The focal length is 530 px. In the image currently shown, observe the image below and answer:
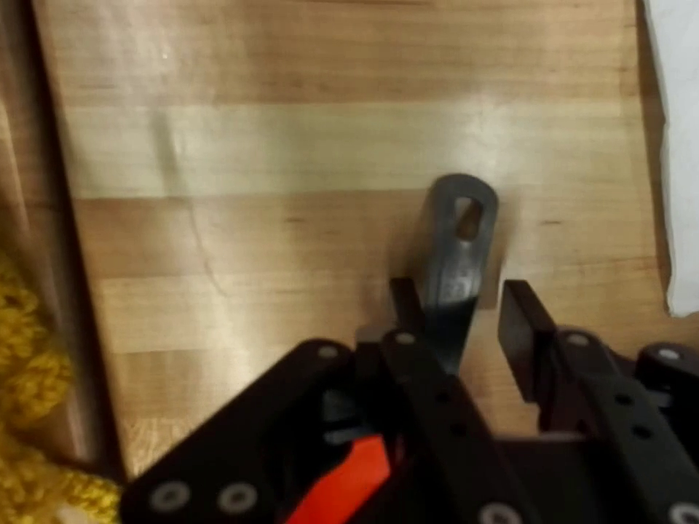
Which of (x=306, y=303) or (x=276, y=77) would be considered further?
(x=306, y=303)

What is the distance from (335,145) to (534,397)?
0.091 meters

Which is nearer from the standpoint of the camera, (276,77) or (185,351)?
(276,77)

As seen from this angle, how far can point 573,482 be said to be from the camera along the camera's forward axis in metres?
0.085

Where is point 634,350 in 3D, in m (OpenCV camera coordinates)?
(0.104, 0.032, 0.192)

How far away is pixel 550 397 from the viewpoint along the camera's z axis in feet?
0.431

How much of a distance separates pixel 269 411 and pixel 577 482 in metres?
0.054

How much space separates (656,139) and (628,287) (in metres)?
0.051

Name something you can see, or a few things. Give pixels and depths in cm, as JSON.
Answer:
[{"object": "metal handle", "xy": [457, 268], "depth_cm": 16.5}]

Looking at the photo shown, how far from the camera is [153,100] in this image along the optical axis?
0.153 meters

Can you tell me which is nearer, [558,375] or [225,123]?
[558,375]

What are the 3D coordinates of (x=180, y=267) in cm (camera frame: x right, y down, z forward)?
(-5.3, 0.2, 16.8)

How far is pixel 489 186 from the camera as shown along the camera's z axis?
16.5 centimetres

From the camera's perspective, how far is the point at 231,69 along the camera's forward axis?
152 mm

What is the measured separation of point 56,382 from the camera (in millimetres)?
159

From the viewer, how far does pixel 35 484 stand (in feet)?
0.473

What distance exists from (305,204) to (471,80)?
0.204ft

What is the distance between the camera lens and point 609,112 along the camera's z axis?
0.163 m
